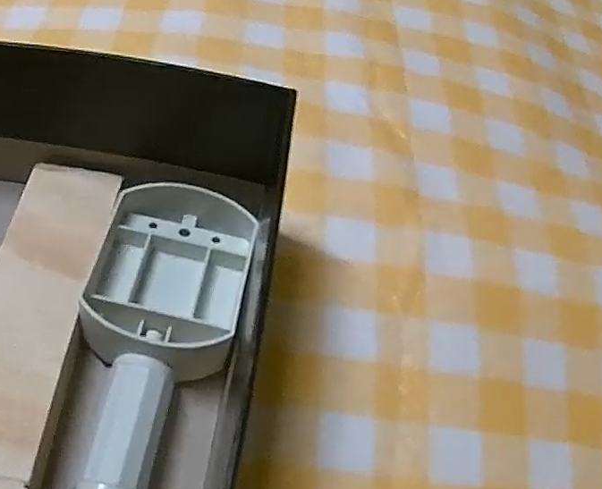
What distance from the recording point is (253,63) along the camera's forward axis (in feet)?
0.984

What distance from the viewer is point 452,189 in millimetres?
279

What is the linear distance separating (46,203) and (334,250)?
10.4cm

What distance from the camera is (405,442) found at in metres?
0.211

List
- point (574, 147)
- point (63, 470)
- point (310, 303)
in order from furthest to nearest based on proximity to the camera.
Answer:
point (574, 147)
point (310, 303)
point (63, 470)

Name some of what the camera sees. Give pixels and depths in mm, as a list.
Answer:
- checked cloth (509, 160): 299 mm
- wood block (8, 348): 183 mm
- black box (267, 133): 213 mm

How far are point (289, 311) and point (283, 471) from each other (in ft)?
0.186

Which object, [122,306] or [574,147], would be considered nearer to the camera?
[122,306]

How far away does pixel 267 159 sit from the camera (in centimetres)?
22.1

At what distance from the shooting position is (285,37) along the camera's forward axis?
0.316 meters

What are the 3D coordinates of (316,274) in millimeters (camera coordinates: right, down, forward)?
(5, 11, 240)

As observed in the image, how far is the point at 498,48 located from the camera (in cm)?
35.1

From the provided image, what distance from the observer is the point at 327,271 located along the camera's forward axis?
242 millimetres

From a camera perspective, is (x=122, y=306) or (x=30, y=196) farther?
(x=30, y=196)

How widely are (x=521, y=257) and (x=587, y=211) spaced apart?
0.056m

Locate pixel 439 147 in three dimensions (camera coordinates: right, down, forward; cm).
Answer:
(6.2, -4.4, 29.2)

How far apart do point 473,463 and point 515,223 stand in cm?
11.0

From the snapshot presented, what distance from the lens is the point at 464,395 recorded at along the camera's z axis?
22.5cm
